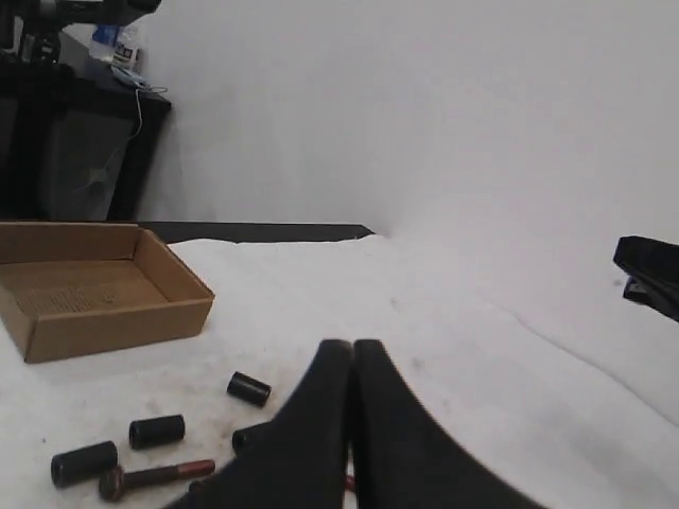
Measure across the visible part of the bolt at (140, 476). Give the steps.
Actual size ≈ 6.4 cm
Edge pixels: (99, 488), (200, 460)
Apparent size = sqrt((200 - 99)^2 + (488 - 460)^2) = 105 px
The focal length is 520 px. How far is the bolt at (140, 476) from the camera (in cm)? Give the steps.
Depth = focal length * actual size / apparent size = 520 * 6.4 / 105 = 31.7 cm
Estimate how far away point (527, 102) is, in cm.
79.1
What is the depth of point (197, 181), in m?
1.344
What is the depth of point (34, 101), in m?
0.885
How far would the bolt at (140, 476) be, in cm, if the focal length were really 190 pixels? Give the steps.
Depth = focal length * actual size / apparent size = 190 * 6.4 / 105 = 11.6 cm
